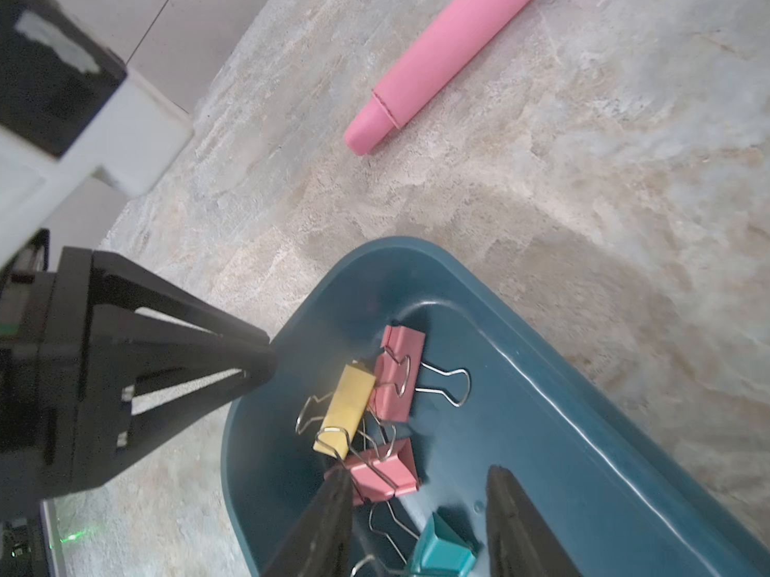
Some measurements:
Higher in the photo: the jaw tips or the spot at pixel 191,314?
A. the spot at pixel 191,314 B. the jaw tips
A
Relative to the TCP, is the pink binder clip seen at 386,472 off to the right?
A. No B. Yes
A
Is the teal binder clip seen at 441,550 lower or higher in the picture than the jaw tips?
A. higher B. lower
B
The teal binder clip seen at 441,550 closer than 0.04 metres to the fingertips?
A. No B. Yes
A
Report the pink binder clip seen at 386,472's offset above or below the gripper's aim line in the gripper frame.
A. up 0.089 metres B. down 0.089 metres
B
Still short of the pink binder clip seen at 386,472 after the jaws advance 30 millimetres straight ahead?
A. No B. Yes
B
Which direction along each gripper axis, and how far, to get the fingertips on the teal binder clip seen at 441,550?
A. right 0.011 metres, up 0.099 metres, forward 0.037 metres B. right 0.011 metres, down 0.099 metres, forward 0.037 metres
B
